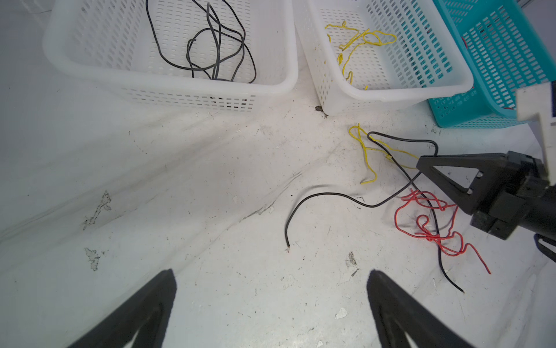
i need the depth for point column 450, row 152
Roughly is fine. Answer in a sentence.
Its depth is about 411 mm.

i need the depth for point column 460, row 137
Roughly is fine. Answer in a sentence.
Its depth is about 432 mm.

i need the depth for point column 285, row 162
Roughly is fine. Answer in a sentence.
Its depth is about 323 mm.

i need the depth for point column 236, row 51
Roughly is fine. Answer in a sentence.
Its depth is about 360 mm.

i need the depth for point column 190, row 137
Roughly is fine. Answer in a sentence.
Its depth is about 302 mm.

